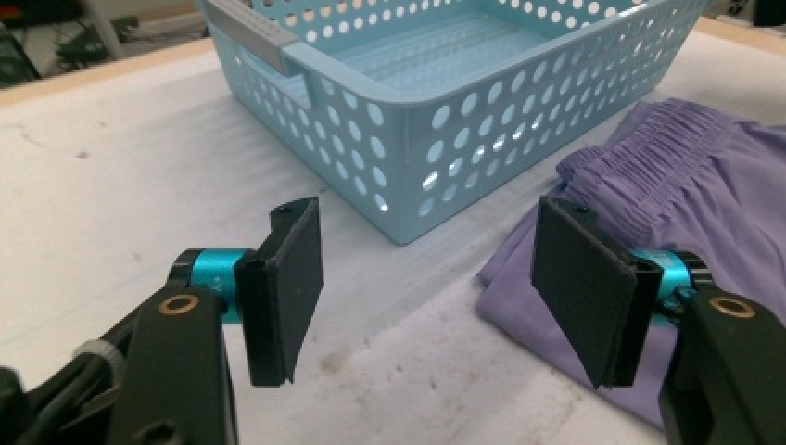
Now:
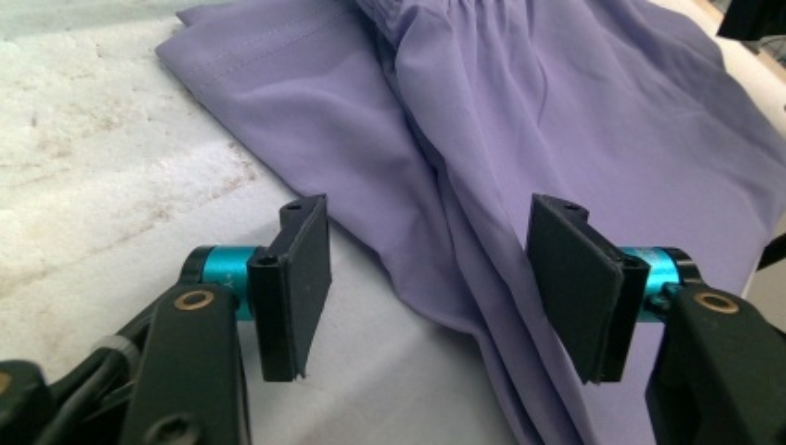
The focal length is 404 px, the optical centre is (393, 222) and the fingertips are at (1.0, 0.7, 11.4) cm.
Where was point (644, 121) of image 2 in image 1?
out of view
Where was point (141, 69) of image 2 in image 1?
[470, 323]
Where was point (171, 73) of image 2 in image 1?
[489, 321]
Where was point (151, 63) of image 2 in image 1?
[472, 317]
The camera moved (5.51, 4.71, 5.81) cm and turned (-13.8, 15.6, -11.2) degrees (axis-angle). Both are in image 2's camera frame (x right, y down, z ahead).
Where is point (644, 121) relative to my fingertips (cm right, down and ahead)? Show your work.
Match in image 1: out of view, so can't triangulate
Estimated depth ≈ 18.1 cm
Right of the camera ≈ 11.4 cm
Down from the camera ≈ -4.6 cm
From the fingertips = (right, down, depth) - fingertips = (11.4, -4.6, 18.1) - (1.0, 0.7, 11.4) = (10.4, -5.3, 6.7) cm
Between the fingers? no
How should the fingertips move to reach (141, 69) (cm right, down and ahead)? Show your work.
Match in image 1: (470, 323)
Lens distortion: small
Without the rotation = (470, 323) rotated by (13.8, -15.6, 11.2) degrees = (348, 225)
Disparity in x = 348 - 141 = 207 px
Pixels from centre = 348 - 393 = -45 px
Depth = (focal length * move right - pixels from centre * move ahead) / disparity = (404 * 5.51 - (-45) * 5.81) / 207 = (2226.04 - (-261.45)) / 207 = 2487.49 / 207 = 12.0 cm
Right of the camera = (x - centre x) * depth / focal length = (141 - 393) * 12.0 / 404 = -7.5 cm
Down from the camera = (y - centre y) * depth / focal length = (69 - 222) * 12.0 / 404 = -4.5 cm
From the fingertips = (right, down, depth) - fingertips = (-7.5, -4.5, 12.0) - (1.0, 0.7, 11.4) = (-8.5, -5.2, 0.6) cm
Between the fingers? no
